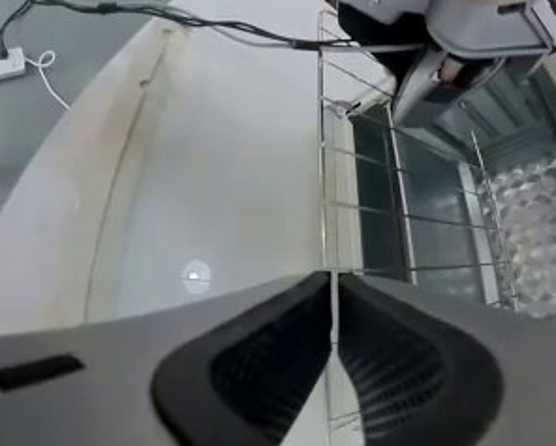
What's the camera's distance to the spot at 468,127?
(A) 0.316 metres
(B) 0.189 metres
(A) 0.316 metres
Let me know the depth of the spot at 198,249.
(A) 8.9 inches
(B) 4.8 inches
(A) 8.9 inches
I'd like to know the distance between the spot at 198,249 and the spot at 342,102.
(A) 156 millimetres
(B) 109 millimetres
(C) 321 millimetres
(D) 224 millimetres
(D) 224 millimetres
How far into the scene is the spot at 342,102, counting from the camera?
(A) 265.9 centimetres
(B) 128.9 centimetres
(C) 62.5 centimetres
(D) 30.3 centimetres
(D) 30.3 centimetres
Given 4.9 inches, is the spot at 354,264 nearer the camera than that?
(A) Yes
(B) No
(B) No
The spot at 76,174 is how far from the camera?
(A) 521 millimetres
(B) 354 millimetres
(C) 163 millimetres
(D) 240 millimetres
(C) 163 millimetres
